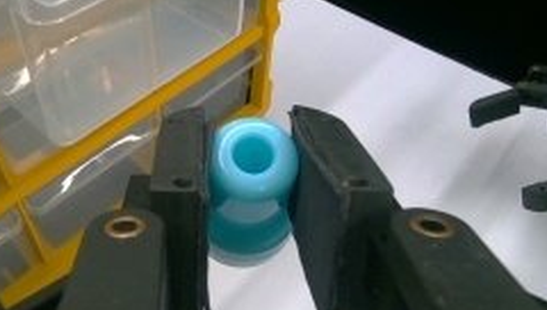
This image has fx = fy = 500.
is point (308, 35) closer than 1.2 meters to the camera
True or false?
True

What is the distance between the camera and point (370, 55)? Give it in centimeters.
59.9 centimeters

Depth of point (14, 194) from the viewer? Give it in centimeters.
28.4 centimeters

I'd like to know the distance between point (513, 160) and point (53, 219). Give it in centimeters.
42.4 centimeters

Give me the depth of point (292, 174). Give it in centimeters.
9.6 centimeters

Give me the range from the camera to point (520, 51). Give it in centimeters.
112.6 centimeters

